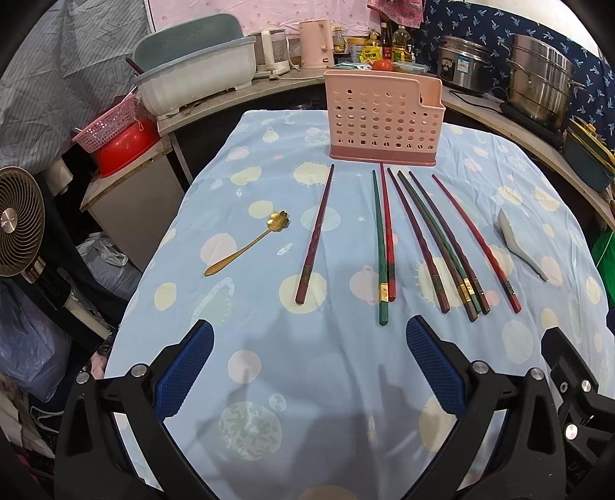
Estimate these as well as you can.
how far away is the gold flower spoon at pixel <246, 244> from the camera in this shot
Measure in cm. 26.8 cm
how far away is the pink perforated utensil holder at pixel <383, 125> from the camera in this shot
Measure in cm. 31.0 cm
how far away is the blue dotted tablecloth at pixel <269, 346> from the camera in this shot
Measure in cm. 18.7 cm
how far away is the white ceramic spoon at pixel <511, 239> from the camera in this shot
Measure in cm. 21.8 cm
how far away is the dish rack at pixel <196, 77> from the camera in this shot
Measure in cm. 51.3 cm
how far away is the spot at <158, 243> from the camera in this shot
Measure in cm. 74.8 cm
